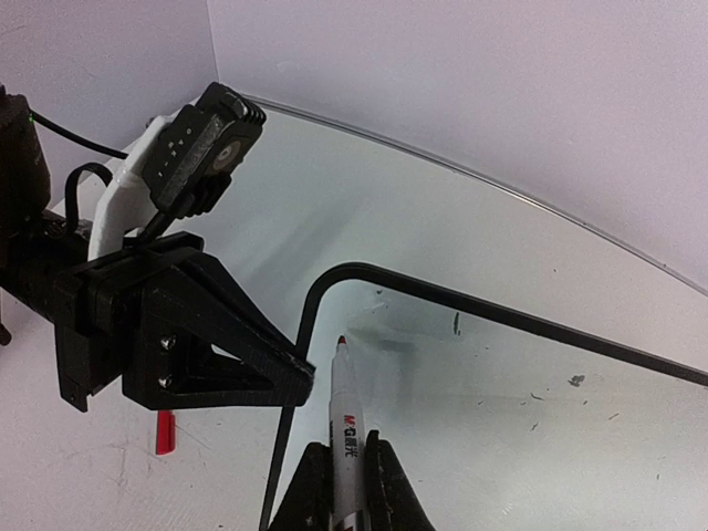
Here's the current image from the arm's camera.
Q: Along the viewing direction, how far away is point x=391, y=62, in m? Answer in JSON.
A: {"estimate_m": 0.479}
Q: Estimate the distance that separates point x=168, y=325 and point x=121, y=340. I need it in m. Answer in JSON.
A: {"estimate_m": 0.022}
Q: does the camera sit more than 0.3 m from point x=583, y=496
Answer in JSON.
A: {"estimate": false}
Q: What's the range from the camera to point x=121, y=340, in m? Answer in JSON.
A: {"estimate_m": 0.136}
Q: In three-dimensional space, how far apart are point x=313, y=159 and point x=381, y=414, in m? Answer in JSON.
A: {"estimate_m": 0.411}
